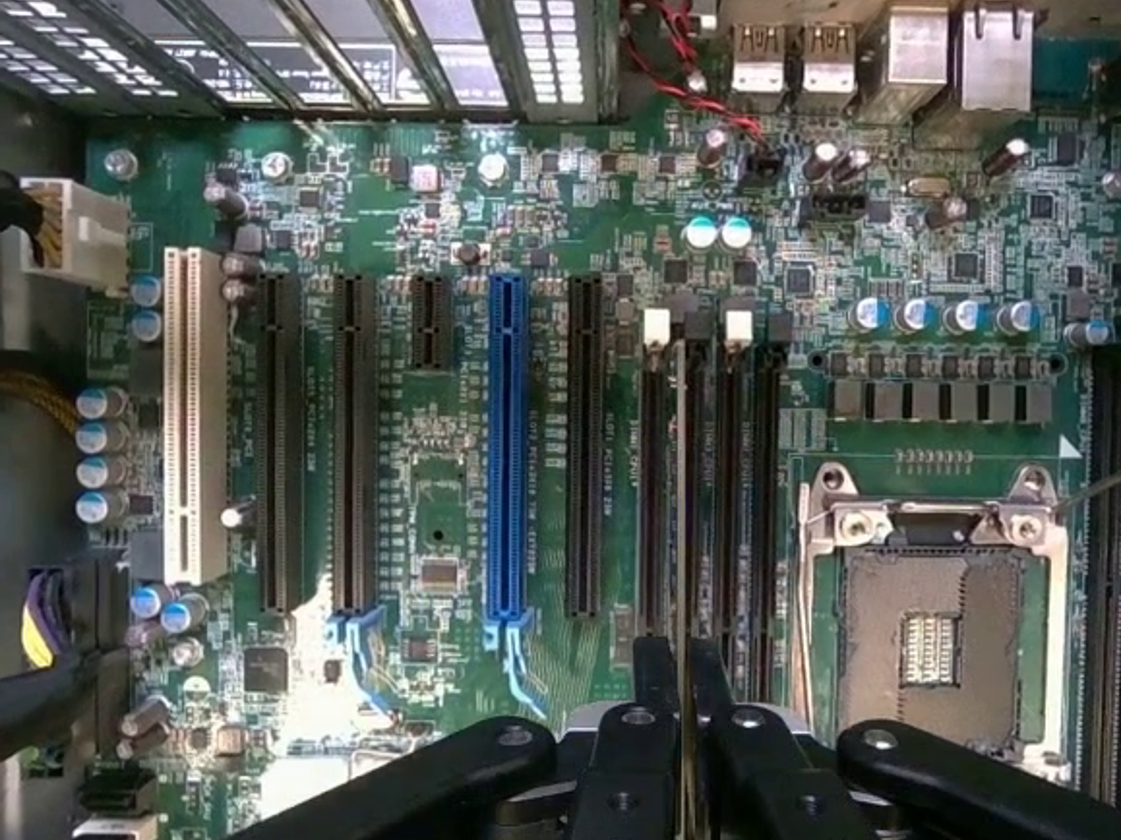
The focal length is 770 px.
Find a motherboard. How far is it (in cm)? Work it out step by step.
Location: (496, 405)
Opposite edges: (91, 492), (1091, 454)
Apparent size = √((1091 - 91)² + (492 - 454)²) = 1001 px
Physical size ≈ 27.0 cm
Depth = focal length × physical size / apparent size = 770 × 27.0 / 1001 = 20.8 cm
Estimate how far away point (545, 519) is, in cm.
20.8
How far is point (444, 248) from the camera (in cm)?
20.6
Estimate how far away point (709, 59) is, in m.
0.20
